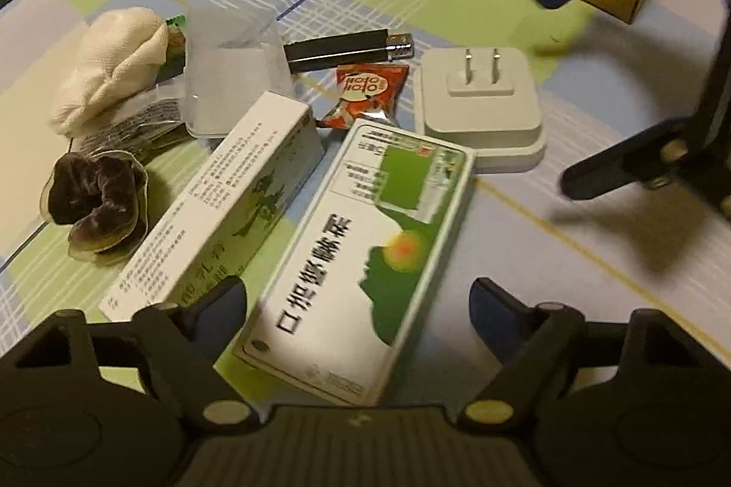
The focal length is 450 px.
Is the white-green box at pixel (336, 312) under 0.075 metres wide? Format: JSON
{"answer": true}
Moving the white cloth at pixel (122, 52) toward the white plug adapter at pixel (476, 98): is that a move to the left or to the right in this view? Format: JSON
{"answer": "right"}
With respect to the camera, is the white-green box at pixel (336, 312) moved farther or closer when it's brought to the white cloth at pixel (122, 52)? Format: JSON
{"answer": "farther"}
